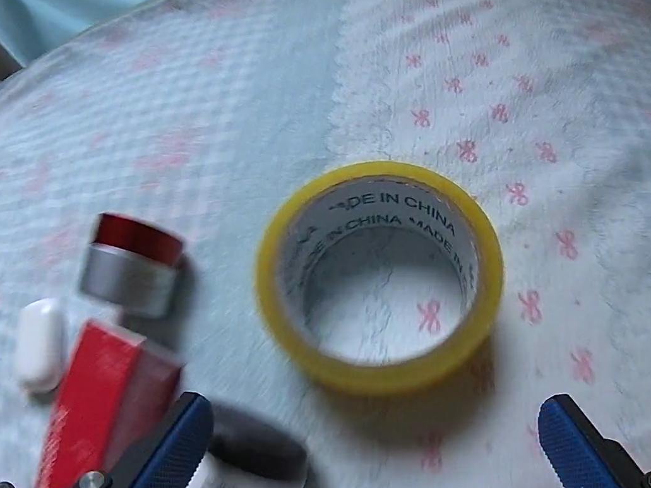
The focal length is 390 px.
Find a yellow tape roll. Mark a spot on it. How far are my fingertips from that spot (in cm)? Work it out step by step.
Where the fingertips would meet: at (377, 395), depth ≈ 12.9 cm
Yellow tape roll: at (373, 194), depth ≈ 16.8 cm
Ahead = object depth - fingertip depth = 16.8 - 12.9 = 3.9 cm
Right of the fingertips ≈ -0.1 cm
Down from the fingertips ≈ -7.8 cm
Total distance = √(ahead² + right² + down²) = √(3.9² + (-0.1)² + (-7.8)²) = 8.7 cm
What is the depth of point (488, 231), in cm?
14.8
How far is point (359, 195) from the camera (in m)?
0.17
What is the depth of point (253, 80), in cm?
25.0
